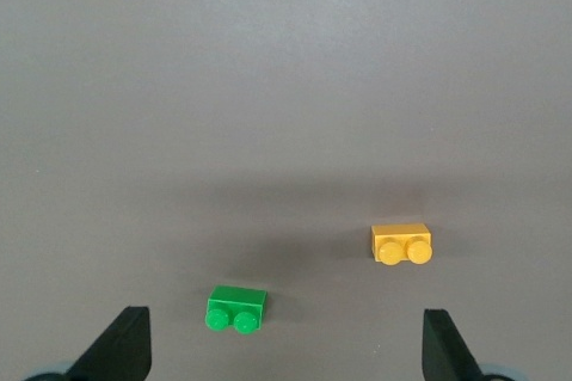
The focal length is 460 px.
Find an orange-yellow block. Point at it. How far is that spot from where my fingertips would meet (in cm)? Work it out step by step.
Where the fingertips would meet: at (288, 318), depth ≈ 16.4 cm
Orange-yellow block: at (398, 243), depth ≈ 50.8 cm
Ahead = object depth − fingertip depth = 50.8 − 16.4 = 34.4 cm
Right of the fingertips ≈ 9.9 cm
Down from the fingertips ≈ 4.7 cm
Distance = √(ahead² + right² + down²) = √(34.4² + 9.9² + 4.7²) = 36.1 cm
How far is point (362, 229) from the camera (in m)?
0.55
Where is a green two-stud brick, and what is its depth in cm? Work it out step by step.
Pixel: (233, 306)
Edge pixels: (208, 306), (262, 313)
Size in pixels = √((262 − 208)² + (313 − 306)²) = 54 px
True size ≈ 6.2 cm
Distance from the camera = focal length × true size / size in pixels = 460 × 6.2 / 54 = 52.8 cm
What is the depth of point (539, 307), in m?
0.56
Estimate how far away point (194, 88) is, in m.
0.53
